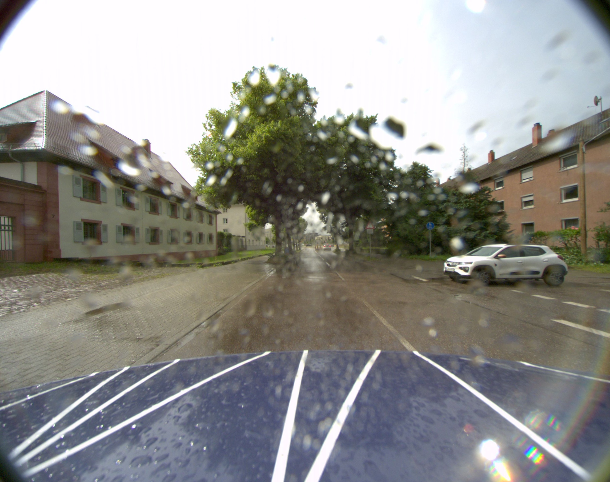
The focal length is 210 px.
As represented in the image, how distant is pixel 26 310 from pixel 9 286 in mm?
4165

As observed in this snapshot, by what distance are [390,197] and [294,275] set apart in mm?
22672

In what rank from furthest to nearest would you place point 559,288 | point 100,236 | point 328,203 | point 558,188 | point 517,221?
point 328,203 > point 517,221 > point 558,188 > point 100,236 > point 559,288

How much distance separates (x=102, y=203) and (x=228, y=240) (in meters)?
25.0

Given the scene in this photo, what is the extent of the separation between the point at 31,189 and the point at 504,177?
131 ft

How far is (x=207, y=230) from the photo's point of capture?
105 feet

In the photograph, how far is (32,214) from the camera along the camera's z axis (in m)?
12.1

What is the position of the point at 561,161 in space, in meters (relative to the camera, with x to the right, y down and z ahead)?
(22.30, -7.17, 18.74)

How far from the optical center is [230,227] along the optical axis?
53.2m

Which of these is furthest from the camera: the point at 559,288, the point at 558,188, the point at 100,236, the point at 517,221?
the point at 517,221

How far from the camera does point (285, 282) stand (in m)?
9.08

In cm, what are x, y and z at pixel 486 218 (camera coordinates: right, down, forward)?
(1454, -203, 1732)

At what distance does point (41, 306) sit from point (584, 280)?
59.9ft

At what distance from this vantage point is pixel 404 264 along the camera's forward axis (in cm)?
1541

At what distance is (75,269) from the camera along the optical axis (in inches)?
450

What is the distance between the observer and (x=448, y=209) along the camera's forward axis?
18720 mm

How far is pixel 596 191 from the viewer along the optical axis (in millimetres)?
16402

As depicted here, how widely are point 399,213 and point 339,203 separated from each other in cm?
827

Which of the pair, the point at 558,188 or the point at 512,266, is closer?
the point at 512,266

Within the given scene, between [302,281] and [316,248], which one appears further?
[316,248]

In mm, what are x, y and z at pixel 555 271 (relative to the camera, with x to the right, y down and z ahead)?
(8821, 987, 7581)

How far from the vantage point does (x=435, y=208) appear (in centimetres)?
2130

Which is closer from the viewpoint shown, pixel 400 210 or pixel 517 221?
pixel 517 221
